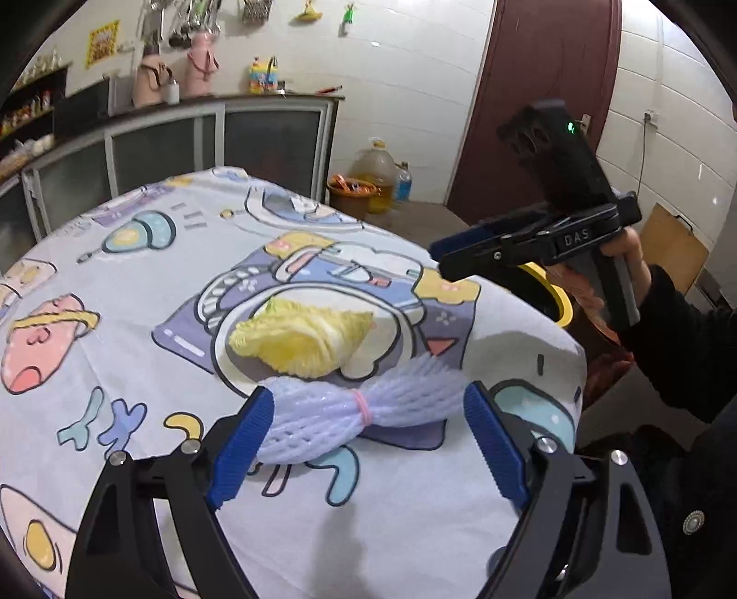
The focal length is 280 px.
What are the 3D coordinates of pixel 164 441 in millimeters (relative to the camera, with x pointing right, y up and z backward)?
(-136, -85, -138)

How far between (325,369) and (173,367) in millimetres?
126

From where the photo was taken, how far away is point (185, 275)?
0.265m

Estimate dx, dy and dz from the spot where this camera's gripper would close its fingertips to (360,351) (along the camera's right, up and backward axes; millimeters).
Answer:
(-7, 3, -107)

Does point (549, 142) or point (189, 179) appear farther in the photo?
point (189, 179)

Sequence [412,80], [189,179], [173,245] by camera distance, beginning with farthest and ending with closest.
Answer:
[412,80], [189,179], [173,245]

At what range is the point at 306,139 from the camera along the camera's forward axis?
43.14 inches

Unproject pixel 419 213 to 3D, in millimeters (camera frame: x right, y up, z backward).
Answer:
(376, 734, -1964)

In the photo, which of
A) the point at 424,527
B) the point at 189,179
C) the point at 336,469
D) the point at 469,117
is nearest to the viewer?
the point at 424,527

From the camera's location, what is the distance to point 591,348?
87.0 cm

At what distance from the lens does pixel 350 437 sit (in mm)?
161

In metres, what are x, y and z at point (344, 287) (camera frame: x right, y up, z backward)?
(-0.025, 0.027, -0.298)

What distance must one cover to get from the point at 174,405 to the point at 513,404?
0.266 m

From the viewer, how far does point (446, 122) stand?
1715 millimetres

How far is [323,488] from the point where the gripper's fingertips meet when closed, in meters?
0.077

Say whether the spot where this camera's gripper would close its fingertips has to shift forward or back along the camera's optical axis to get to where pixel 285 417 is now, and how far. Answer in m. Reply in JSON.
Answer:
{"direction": "forward", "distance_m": 0.022}

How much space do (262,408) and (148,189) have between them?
616mm

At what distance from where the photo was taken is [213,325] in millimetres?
225

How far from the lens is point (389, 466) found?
163 millimetres

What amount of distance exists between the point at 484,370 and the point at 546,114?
0.213 m

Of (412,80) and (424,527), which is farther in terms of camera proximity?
(412,80)

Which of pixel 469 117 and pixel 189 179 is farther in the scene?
pixel 469 117

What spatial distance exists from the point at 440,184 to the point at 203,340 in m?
2.293

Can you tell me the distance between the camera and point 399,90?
1460 mm

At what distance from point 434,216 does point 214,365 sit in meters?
2.040

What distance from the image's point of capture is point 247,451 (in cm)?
8.4

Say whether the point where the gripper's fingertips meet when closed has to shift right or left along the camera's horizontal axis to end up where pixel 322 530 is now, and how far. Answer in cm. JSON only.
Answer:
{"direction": "left", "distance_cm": 2.6}
